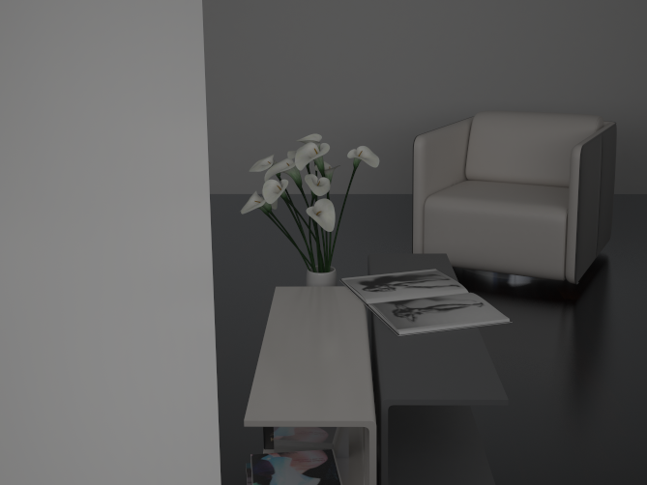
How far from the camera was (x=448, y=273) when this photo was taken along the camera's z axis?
9.85 feet

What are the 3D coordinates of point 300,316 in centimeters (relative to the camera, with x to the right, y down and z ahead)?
(-7, 22, 260)

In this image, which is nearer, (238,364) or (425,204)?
(238,364)

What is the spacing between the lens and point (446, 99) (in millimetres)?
5666

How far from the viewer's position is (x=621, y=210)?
5.30m

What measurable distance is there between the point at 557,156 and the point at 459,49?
1654mm

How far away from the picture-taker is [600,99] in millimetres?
5603

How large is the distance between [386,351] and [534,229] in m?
1.61

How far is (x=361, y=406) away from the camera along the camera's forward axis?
2014 millimetres

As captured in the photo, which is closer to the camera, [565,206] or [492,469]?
[492,469]

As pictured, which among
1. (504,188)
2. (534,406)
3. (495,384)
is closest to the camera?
(495,384)

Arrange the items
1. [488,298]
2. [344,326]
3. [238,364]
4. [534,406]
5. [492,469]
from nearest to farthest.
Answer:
[492,469] < [344,326] < [534,406] < [238,364] < [488,298]

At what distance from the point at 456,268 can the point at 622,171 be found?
2.15 metres

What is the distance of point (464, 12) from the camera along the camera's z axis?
551cm

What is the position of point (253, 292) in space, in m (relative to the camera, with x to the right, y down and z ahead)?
(-0.31, 0.22, 3.83)

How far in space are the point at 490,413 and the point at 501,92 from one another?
11.2 ft

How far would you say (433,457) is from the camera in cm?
238

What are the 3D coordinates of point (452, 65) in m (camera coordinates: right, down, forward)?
(0.85, -1.18, 5.60)

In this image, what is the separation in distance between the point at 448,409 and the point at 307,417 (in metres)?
0.83

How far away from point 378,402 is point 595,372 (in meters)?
1.06

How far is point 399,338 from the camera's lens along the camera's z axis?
242cm

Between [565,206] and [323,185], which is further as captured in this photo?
[565,206]

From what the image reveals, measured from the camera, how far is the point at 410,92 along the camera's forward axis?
567cm
